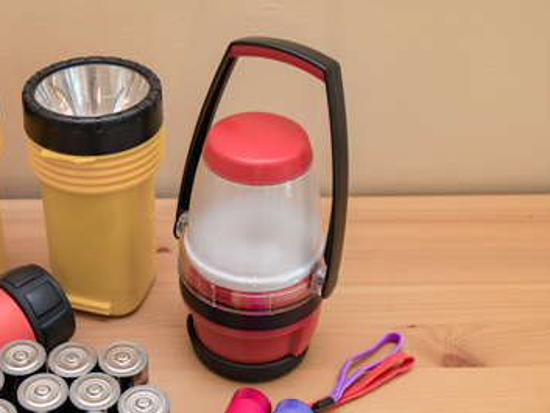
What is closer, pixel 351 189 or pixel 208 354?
pixel 208 354

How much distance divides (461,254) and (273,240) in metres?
0.26

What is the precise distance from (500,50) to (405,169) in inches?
6.0

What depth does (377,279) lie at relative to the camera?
0.81 metres

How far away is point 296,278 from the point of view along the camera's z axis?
25.8 inches

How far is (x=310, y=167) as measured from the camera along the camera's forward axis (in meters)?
0.65

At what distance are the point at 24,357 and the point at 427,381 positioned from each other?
1.01 ft

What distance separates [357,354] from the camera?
72cm

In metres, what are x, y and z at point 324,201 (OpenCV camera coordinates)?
(0.05, 0.00, 0.92)

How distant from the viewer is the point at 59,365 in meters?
0.61

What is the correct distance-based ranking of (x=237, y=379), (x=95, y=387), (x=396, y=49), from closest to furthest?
1. (x=95, y=387)
2. (x=237, y=379)
3. (x=396, y=49)

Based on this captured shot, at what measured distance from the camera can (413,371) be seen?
0.71 meters

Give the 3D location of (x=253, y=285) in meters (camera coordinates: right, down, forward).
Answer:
(-0.02, 0.06, 0.65)

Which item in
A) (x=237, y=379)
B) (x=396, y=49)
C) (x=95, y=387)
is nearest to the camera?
(x=95, y=387)

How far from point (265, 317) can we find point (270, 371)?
6cm

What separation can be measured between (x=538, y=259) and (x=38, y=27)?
0.51 meters

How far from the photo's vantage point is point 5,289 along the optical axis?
0.67m

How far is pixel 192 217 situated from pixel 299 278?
95mm

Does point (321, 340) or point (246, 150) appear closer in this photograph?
point (246, 150)

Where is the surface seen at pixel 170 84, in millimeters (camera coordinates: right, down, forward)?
(-99, -115, 844)

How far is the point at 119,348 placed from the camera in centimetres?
63

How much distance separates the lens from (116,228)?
2.31 ft
